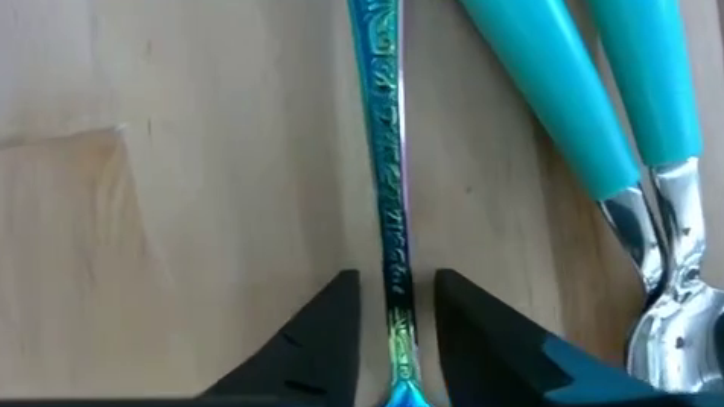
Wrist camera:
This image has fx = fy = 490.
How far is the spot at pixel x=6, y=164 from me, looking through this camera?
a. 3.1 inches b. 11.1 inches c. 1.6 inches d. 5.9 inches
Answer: a.
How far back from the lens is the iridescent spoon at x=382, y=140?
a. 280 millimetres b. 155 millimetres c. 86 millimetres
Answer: c.
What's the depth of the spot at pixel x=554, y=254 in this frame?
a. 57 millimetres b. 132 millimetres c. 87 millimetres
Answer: c.
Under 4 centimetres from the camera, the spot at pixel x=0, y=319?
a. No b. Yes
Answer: a.
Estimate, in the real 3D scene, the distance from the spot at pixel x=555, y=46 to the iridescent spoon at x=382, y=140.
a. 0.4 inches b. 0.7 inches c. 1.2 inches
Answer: c.
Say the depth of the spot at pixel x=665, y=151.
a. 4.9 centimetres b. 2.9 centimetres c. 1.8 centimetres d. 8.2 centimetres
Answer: d.
